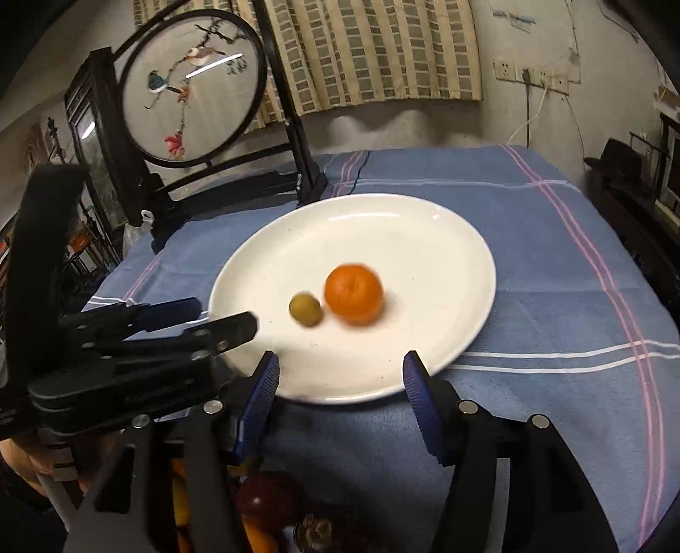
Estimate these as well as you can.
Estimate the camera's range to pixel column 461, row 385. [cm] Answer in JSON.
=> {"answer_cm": 15.4}
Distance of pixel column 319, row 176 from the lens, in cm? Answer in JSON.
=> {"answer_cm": 42.0}
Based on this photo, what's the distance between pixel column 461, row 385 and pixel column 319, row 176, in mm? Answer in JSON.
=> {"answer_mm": 389}
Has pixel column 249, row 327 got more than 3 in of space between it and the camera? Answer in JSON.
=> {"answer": true}
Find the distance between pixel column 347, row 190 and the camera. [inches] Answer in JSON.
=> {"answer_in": 16.0}
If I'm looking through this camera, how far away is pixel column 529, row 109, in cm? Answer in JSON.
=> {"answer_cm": 61.2}
